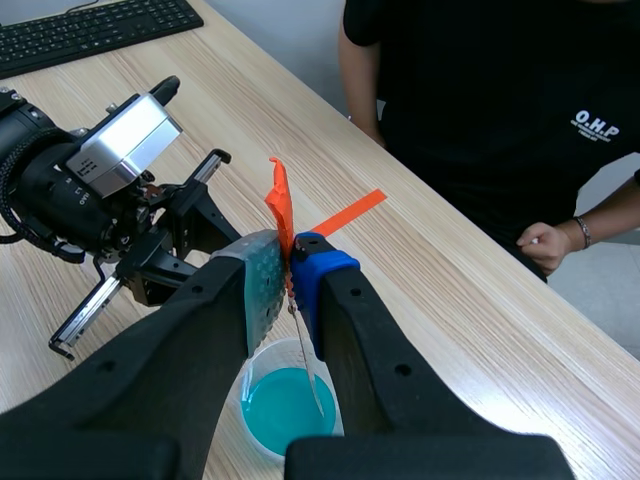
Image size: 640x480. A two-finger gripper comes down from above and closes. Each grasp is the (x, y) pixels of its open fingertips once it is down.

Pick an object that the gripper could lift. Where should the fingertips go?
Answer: [[71, 308], [133, 353]]

